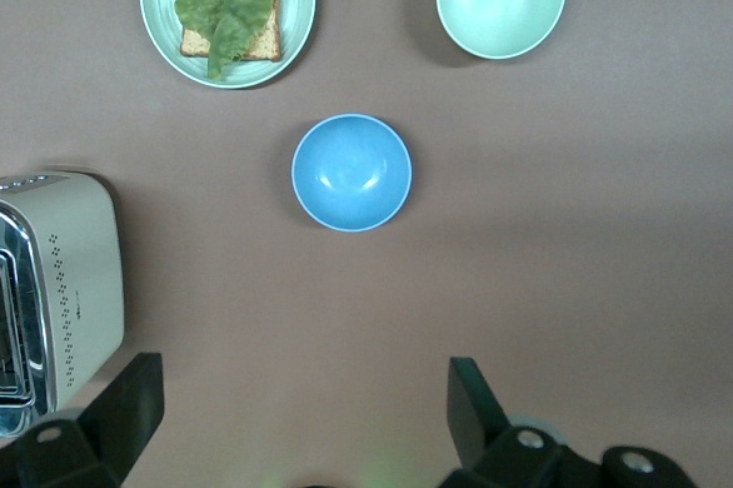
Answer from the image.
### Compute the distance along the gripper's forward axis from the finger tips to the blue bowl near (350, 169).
Roughly 44 cm

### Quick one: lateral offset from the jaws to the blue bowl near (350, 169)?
Right: 3 cm

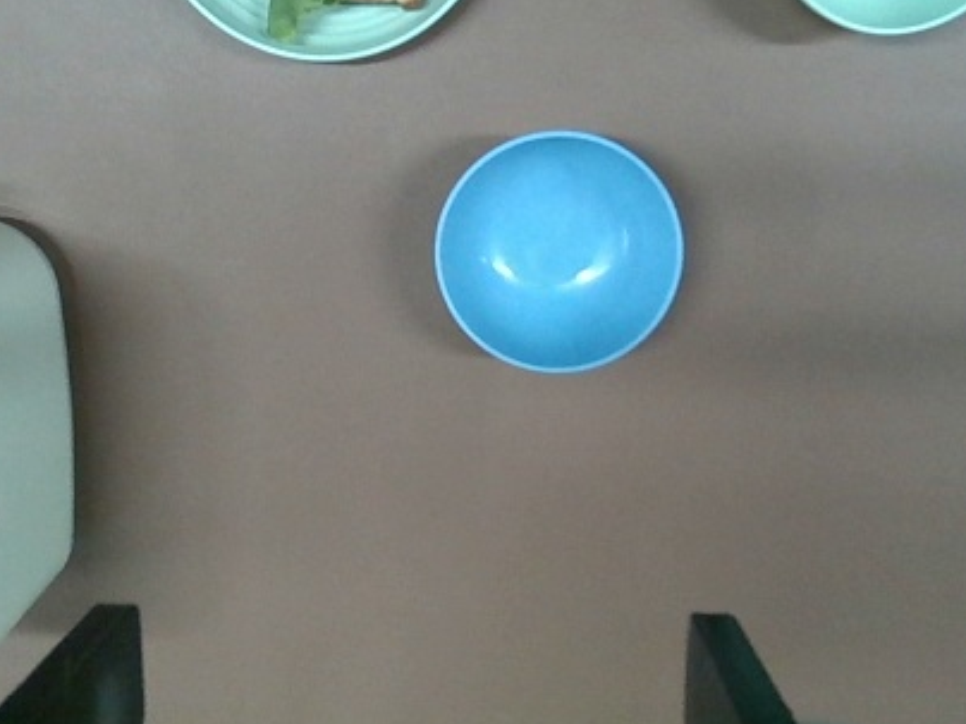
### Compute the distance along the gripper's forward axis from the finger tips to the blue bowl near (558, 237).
Roughly 40 cm

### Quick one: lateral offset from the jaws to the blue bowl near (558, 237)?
Right: 6 cm

